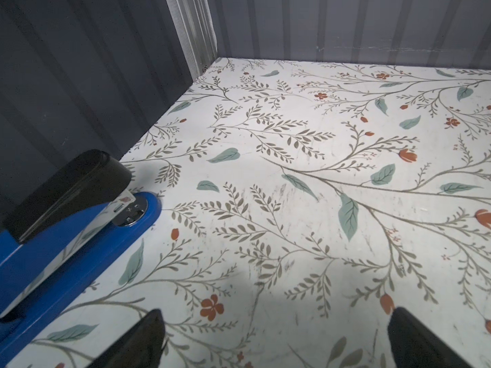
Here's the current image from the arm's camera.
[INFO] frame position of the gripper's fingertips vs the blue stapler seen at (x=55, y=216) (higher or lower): Lower.
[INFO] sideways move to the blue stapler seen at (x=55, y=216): Left: 12.8 centimetres.
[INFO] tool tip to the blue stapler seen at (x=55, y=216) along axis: 5.3 centimetres.
